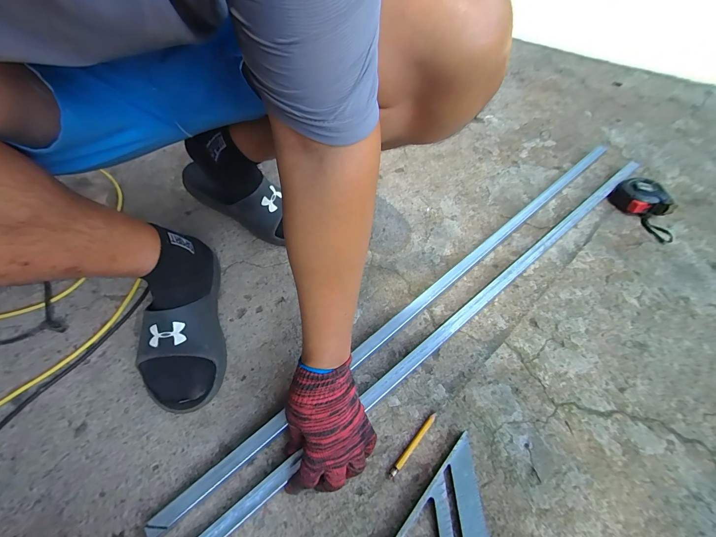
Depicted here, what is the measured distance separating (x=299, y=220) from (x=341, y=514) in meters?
0.343

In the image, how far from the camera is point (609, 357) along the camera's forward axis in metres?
0.451

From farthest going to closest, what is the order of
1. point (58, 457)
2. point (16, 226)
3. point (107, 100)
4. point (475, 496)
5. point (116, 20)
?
point (58, 457)
point (475, 496)
point (107, 100)
point (16, 226)
point (116, 20)

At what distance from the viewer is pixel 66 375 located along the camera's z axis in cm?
45.0

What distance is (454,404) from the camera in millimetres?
421

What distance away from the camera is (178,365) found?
414mm

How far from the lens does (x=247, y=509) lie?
34.1 centimetres

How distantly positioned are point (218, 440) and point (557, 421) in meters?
0.450

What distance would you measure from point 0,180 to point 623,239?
0.843 metres

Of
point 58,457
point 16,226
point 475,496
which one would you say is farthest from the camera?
point 58,457

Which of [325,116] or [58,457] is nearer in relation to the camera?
[325,116]

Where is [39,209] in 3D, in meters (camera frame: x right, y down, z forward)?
(-0.249, -0.046, 0.236)

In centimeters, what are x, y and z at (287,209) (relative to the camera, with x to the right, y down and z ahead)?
(-6.3, -5.3, 26.9)

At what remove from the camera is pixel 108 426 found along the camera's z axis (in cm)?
41.0

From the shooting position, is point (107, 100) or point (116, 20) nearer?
point (116, 20)

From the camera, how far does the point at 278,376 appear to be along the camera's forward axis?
1.466 feet

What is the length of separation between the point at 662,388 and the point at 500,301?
0.235 metres

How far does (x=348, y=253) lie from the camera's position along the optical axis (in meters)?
0.277

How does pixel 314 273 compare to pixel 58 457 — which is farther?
pixel 58 457

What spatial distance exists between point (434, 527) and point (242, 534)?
0.219 meters

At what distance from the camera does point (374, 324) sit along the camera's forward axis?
0.496 m

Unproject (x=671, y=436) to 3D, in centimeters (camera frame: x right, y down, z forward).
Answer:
(40.6, 21.7, 39.2)

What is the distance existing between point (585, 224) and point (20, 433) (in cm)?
98.0
